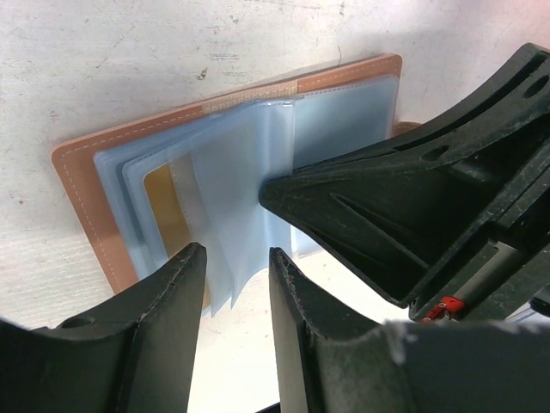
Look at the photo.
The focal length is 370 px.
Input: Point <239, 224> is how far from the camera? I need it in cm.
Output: 18.4
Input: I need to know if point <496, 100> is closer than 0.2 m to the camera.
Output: Yep
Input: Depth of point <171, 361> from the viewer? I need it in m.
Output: 0.087
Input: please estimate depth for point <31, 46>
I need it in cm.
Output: 10.9
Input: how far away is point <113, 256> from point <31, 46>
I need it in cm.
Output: 8.9
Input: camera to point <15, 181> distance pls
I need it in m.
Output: 0.126
